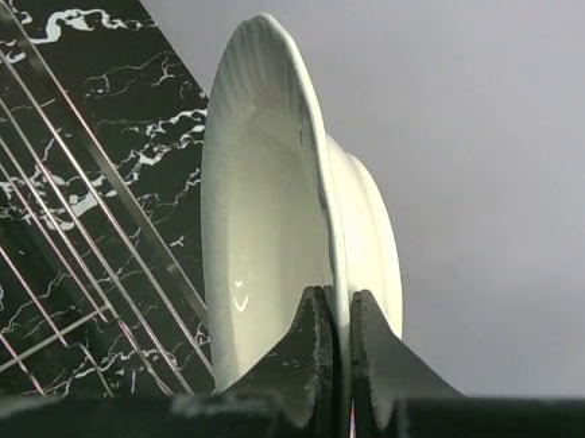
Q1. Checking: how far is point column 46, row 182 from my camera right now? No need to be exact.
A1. About 44cm

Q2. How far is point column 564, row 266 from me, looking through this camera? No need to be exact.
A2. About 42cm

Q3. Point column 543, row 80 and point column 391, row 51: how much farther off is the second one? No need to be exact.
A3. About 6cm

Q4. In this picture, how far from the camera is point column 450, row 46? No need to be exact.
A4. About 39cm

